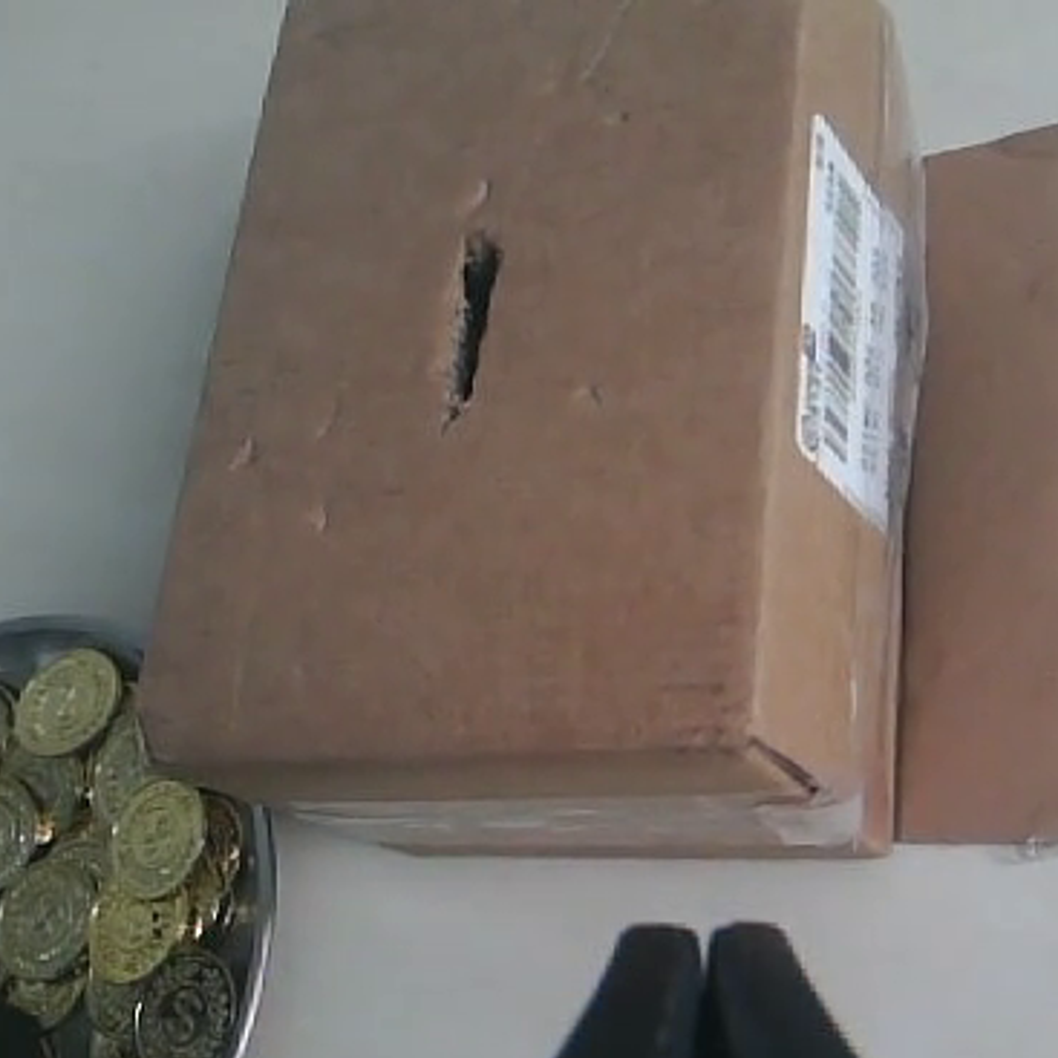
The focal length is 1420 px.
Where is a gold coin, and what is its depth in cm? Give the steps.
Location: (70, 699)
Edge pixels: (25, 745), (109, 661)
Size in pixels = sqrt((109 - 25)^2 + (745 - 661)^2) = 119 px
Actual size ≈ 3.4 cm
Depth = focal length * actual size / size in pixels = 1420 * 3.4 / 119 = 40.6 cm
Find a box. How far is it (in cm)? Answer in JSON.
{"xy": [531, 575], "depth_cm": 26.2}
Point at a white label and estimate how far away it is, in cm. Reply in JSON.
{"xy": [857, 243], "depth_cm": 29.9}
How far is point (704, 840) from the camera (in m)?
0.312
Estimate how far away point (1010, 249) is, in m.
0.369
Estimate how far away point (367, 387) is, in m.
0.293
